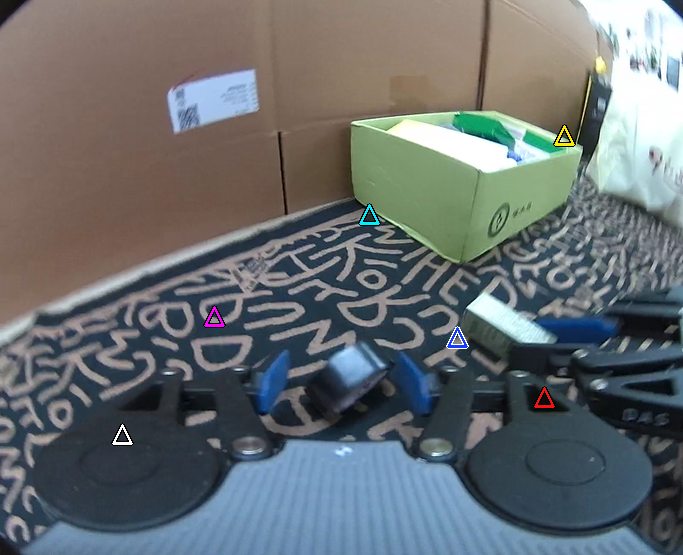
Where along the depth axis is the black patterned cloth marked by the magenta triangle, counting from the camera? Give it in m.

Approximately 0.220 m.

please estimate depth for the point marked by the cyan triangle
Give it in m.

Approximately 0.345 m.

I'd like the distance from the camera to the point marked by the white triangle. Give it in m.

Approximately 0.054 m.

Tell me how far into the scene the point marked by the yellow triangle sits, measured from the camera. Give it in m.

Approximately 0.648 m.

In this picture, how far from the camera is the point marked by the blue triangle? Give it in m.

Approximately 0.202 m.

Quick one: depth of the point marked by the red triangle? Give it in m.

Approximately 0.076 m.

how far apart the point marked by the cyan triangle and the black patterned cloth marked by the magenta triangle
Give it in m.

Approximately 0.202 m.

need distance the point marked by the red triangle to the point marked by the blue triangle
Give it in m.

Approximately 0.127 m.

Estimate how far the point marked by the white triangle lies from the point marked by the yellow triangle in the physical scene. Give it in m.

Approximately 0.988 m.

